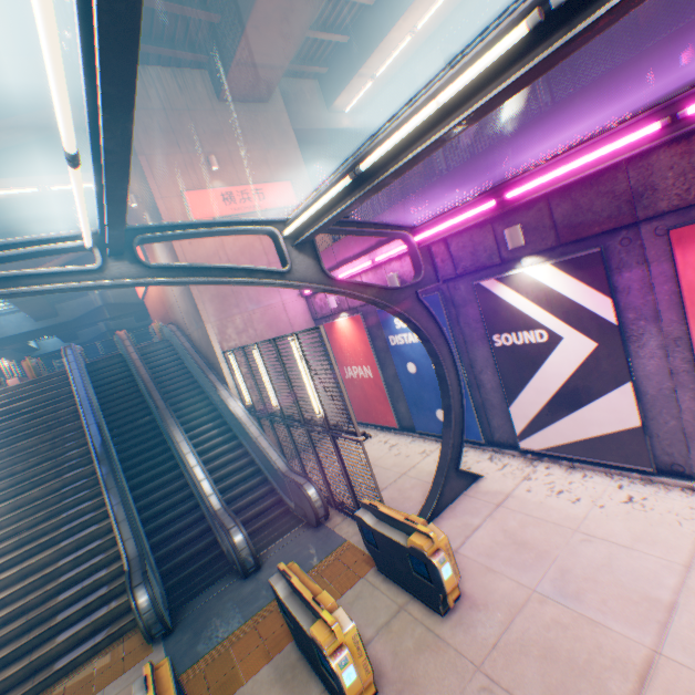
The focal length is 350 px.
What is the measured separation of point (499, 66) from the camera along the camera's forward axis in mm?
3042

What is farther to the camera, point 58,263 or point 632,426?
point 58,263

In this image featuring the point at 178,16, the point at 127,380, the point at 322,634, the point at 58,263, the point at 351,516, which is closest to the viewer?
the point at 322,634

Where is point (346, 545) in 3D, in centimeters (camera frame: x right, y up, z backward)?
(-1, -443, -791)

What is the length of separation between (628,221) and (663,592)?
18.1 feet

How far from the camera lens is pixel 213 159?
1292 centimetres

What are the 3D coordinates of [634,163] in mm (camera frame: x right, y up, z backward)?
(4466, 2864, -5555)

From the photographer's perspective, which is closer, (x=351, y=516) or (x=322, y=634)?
(x=322, y=634)

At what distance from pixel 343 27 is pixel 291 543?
60.3 feet

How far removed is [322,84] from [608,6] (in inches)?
694

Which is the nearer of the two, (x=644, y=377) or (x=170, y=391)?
(x=644, y=377)

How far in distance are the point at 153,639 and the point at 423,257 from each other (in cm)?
972

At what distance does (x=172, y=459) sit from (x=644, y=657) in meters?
11.6

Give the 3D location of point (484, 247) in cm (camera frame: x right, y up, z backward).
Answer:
(306, 224, -796)

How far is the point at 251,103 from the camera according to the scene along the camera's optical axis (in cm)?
1435

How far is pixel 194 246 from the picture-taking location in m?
12.7

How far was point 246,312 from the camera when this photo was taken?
44.5 feet

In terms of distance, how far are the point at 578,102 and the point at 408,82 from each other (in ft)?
100

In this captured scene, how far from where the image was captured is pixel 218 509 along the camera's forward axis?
8945 millimetres

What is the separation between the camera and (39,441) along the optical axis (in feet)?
36.7

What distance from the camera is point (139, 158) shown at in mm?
11989

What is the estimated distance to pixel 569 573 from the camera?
5562 millimetres

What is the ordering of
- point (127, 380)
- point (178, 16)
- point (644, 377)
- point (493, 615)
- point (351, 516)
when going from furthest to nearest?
point (127, 380) > point (178, 16) > point (351, 516) > point (644, 377) > point (493, 615)
